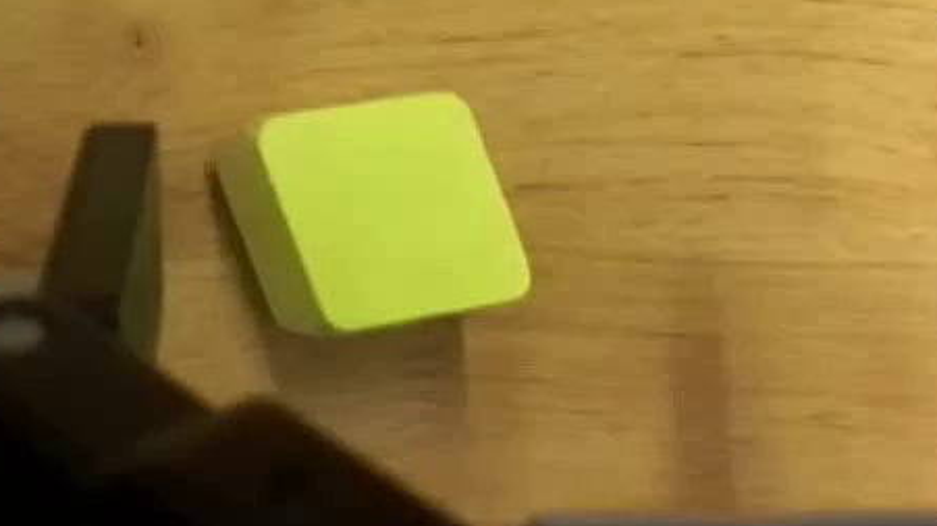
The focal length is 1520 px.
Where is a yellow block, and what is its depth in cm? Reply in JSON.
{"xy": [395, 215], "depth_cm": 21.2}
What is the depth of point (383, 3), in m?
0.23
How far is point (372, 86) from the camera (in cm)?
23.3
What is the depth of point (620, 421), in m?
0.24
